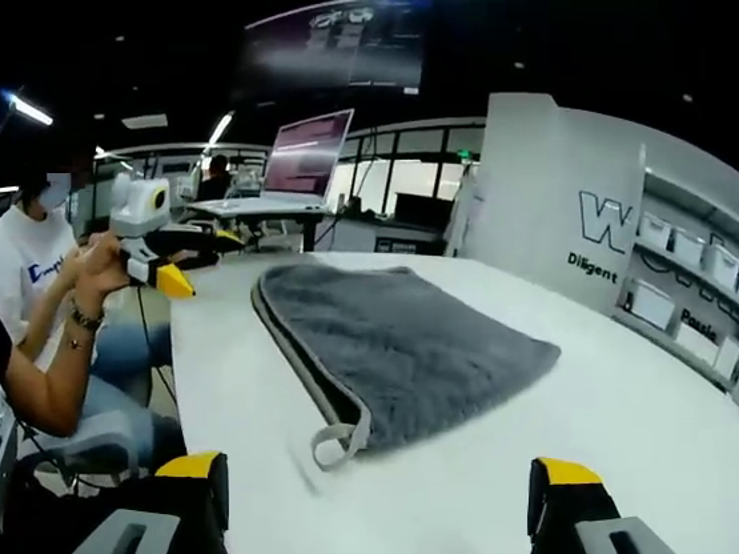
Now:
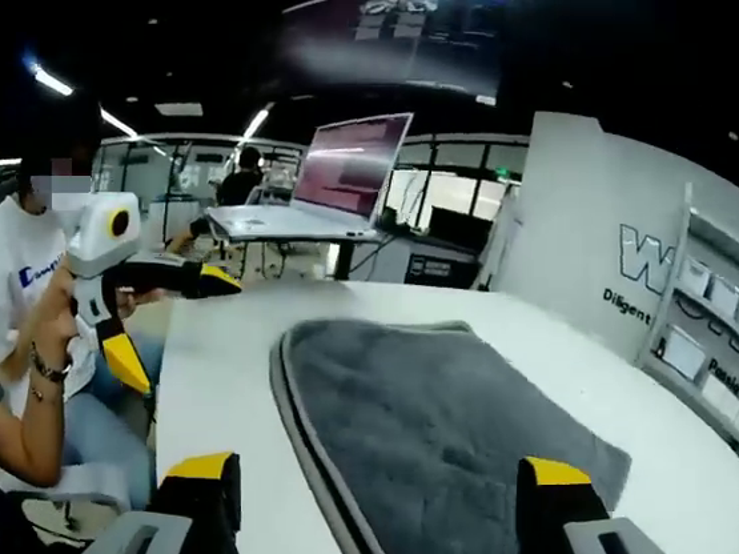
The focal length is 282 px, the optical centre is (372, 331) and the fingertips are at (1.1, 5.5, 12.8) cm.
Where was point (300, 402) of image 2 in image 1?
[277, 312]
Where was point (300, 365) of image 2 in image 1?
[273, 291]
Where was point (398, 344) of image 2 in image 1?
[353, 281]
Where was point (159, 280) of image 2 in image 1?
[185, 242]
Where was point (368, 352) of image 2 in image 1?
[329, 285]
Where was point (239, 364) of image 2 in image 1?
[229, 298]
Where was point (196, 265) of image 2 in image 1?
[212, 231]
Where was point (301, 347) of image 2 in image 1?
[273, 281]
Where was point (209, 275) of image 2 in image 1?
[222, 236]
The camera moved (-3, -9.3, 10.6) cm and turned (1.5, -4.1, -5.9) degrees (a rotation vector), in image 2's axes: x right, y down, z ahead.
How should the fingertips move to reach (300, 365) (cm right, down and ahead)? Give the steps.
Match in image 1: (273, 291)
Lens distortion: small
Corrected for the turn = (273, 291) rotated by (-1.5, 4.1, 5.9) degrees = (300, 291)
Parallax in y = 291 - 365 = -74 px
Pixels from centre = 291 - 331 = -40 px
Depth = (focal length * move down - pixels from centre * move ahead) / parallax = (282 * (-9.3) - (-40) * 10.6) / (-74) = (-2622.6 - (-424)) / (-74) = -2198.6 / (-74) = 29.7 cm
Right of the camera ≈ -7.9 cm
Down from the camera ≈ 3.6 cm
Offset = (right, down, depth) - fingertips = (-7.9, 3.6, 29.7) - (1.1, 5.5, 12.8) = (-9.0, -1.9, 16.9) cm
Would closing now pinch that exact spot? no
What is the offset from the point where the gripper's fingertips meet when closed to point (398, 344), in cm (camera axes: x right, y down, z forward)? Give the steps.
Match in image 1: (353, 281)
Lens distortion: small
Corrected for the turn = (353, 281) rotated by (-1.5, 4.1, 5.9) degrees = (378, 288)
Parallax in y = 288 - 344 = -56 px
Pixels from centre = 288 - 331 = -43 px
Depth = (focal length * move down - pixels from centre * move ahead) / parallax = (282 * (-9.3) - (-43) * 10.6) / (-56) = (-2622.6 - (-455.8)) / (-56) = -2166.8 / (-56) = 38.7 cm
Right of the camera = (x - centre x) * depth / focal length = (398 - 372) * 38.7 / 282 = 3.6 cm
Down from the camera = (y - centre y) * depth / focal length = (344 - 331) * 38.7 / 282 = 1.8 cm
Offset = (right, down, depth) - fingertips = (3.6, 1.8, 38.7) - (1.1, 5.5, 12.8) = (2.5, -3.7, 25.9) cm
Would closing now pinch that exact spot? no
